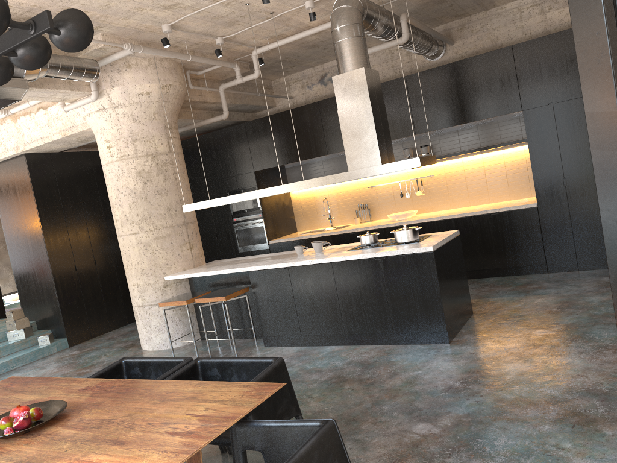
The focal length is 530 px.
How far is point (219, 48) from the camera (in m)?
6.740
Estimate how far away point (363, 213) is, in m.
9.229
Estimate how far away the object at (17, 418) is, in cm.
275.5
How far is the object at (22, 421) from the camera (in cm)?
270.3
